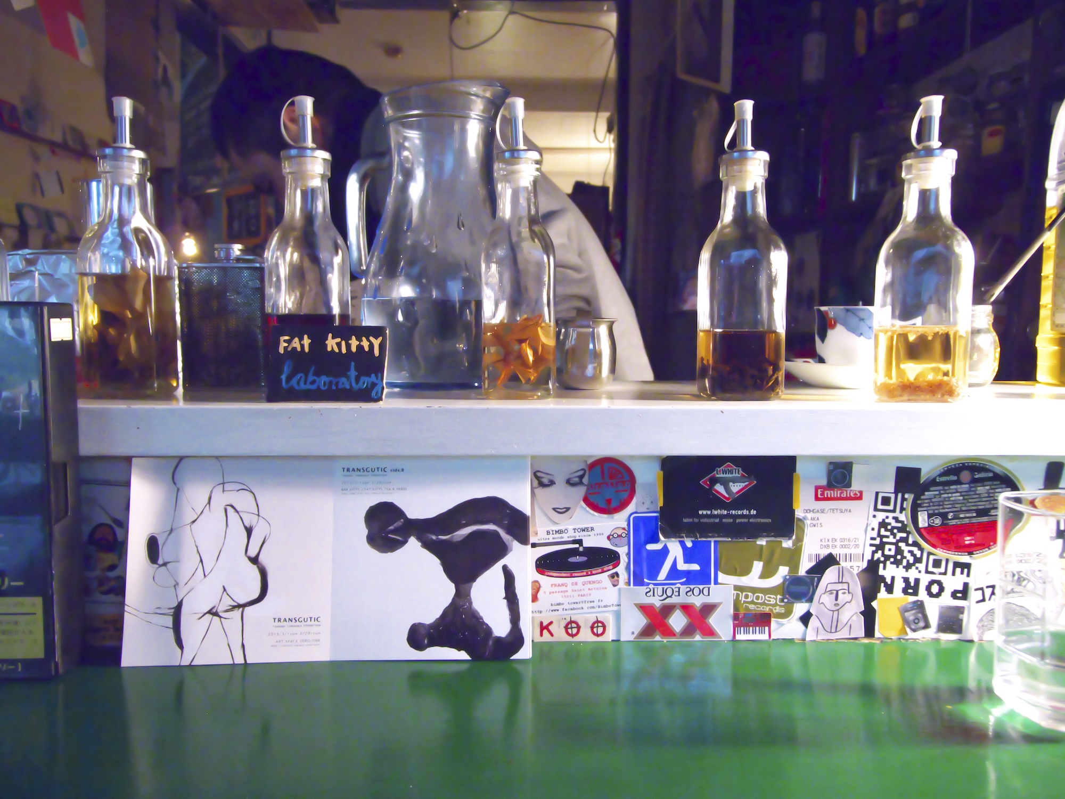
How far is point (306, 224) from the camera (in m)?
0.566
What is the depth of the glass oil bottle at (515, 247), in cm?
59.5
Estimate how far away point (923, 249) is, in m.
0.559
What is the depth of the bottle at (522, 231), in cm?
59.5
